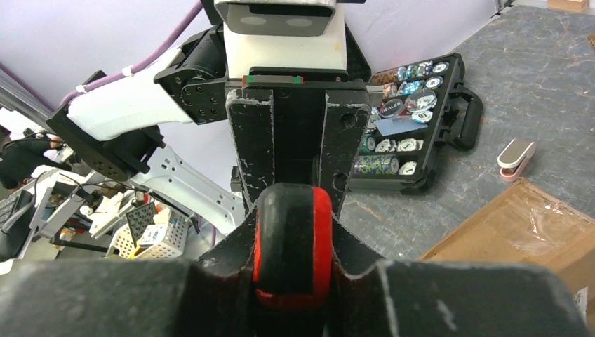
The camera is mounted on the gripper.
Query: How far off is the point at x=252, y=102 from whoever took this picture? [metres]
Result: It's about 0.135 metres away.
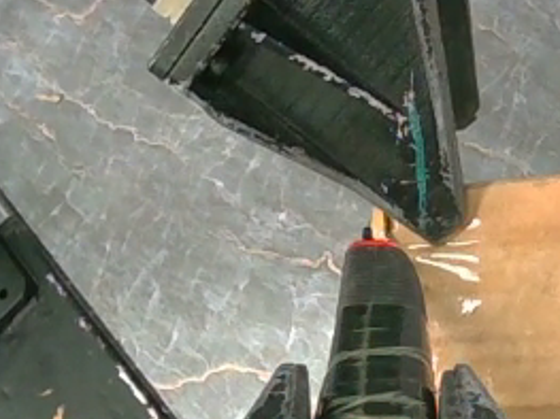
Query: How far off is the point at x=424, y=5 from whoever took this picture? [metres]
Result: It's about 0.206 metres away.
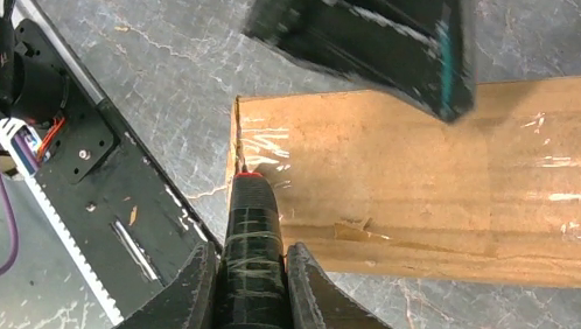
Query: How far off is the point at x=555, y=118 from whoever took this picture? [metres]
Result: It's about 0.194 metres away.
